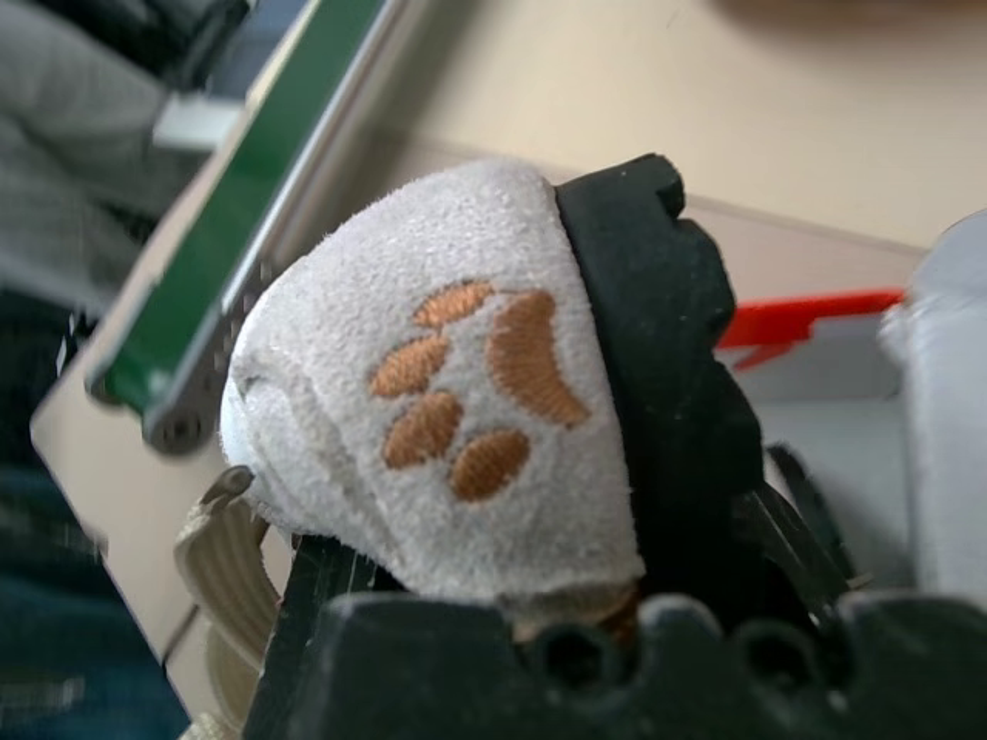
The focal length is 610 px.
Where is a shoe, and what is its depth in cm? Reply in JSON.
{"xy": [448, 463], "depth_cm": 6.1}
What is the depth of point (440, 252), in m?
0.067
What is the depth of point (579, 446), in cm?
6.3
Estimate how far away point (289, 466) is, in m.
0.065
